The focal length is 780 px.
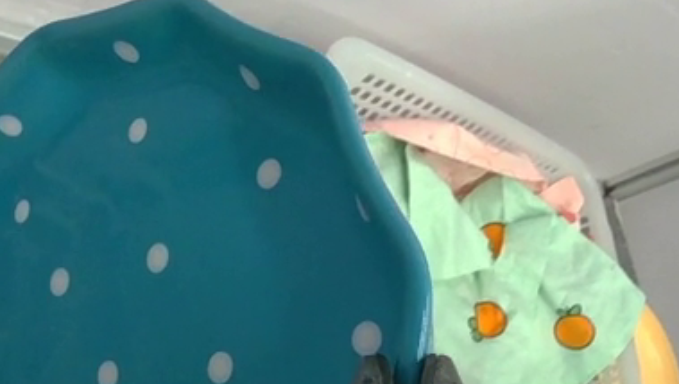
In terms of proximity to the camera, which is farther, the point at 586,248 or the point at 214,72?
the point at 586,248

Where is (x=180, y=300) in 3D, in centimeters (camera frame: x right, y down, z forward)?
(-3.6, 2.5, 18.2)

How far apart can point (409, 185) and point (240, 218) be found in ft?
1.34

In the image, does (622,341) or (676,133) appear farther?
(676,133)

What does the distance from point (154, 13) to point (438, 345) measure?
0.44 meters

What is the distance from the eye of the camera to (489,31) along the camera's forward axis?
60.4cm

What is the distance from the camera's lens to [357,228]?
0.16m

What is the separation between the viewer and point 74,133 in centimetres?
21.4

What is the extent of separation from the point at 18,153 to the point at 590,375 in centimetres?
54.7

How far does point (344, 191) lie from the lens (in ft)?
0.54

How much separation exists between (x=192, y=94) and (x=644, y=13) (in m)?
0.52

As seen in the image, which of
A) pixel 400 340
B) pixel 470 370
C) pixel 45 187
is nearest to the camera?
pixel 400 340

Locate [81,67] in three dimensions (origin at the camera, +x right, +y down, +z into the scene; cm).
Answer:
(-6.5, -3.1, 20.9)

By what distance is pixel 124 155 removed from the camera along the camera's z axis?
0.664ft

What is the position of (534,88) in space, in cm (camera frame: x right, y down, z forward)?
(18.1, -9.4, 71.3)

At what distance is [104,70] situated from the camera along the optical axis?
0.683 feet

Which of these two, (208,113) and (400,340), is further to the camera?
(208,113)

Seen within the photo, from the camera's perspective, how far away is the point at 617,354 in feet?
2.10

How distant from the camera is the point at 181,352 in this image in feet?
0.59

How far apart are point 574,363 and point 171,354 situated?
1.757ft

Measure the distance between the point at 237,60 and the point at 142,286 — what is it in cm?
5.8

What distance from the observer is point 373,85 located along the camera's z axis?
1.786 ft

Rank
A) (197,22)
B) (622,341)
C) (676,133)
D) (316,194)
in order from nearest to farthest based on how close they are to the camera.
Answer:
(316,194)
(197,22)
(622,341)
(676,133)
